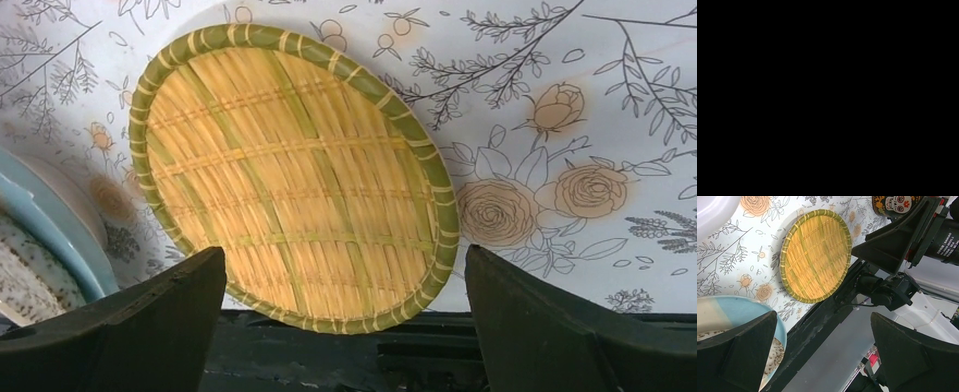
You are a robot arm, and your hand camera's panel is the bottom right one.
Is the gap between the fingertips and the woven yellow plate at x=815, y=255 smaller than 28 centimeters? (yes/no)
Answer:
yes
